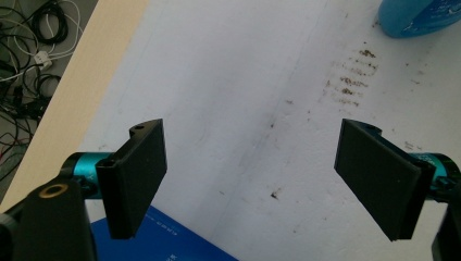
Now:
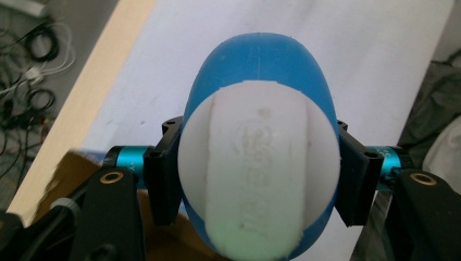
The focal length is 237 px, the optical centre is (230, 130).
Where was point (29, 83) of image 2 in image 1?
[38, 68]
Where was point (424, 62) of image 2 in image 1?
out of view
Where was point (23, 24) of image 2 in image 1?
[30, 1]
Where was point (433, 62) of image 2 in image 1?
out of view
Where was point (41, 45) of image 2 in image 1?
[49, 25]
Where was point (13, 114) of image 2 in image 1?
[23, 102]
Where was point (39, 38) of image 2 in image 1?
[46, 18]
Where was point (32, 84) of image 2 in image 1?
[41, 69]
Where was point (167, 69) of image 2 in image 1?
[188, 66]
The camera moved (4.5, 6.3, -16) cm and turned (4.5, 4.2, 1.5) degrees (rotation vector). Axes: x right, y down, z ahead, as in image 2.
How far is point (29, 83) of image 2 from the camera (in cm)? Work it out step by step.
Match in image 1: (38, 68)
Lens distortion: small
Without the rotation = (38, 68) rotated by (-4.5, -4.2, -1.5) degrees = (10, 90)
Shift in x = 10 − 29 = -19 px
Pixels from centre = 10 − 230 = -220 px
Depth = (focal length × move right − pixels from centre × move ahead) / shift = (237 × 4.5 − (-220) × (-16)) / (-19) = (1066.5 − 3520) / (-19) = -2453.5 / (-19) = 129.1 cm
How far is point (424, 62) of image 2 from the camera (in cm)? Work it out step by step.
Match in image 1: out of view, so can't triangulate
Depth ≈ 39.7 cm
